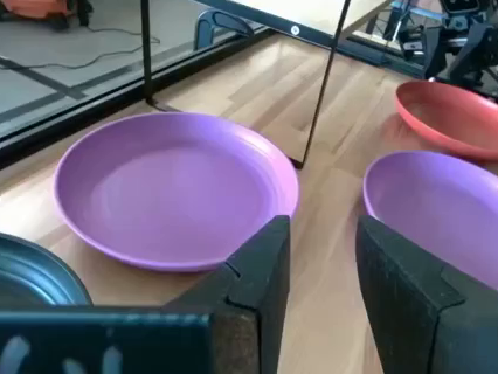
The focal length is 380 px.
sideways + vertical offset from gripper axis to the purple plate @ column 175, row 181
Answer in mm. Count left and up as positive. (+119, -76)
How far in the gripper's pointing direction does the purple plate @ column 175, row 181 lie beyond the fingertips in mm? 224
